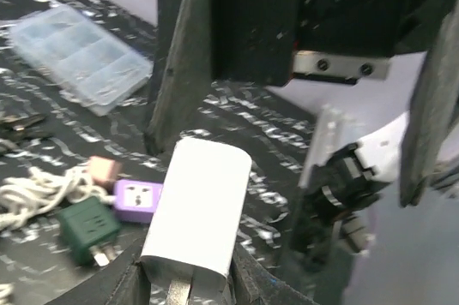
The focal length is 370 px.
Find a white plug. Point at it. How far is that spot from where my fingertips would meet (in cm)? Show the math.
Where the fingertips would meet: pixel (188, 249), depth ≈ 14.9 cm
White plug: pixel (186, 253), depth ≈ 10.5 cm
Ahead = object depth - fingertip depth = 10.5 - 14.9 = -4.4 cm
Right of the fingertips ≈ 0.0 cm
Down from the fingertips ≈ -0.4 cm
Distance = √(ahead² + right² + down²) = √((-4.4)² + 0.0² + (-0.4)²) = 4.4 cm
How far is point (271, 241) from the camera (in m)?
0.58
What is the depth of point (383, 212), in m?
0.70
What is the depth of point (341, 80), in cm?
18.0
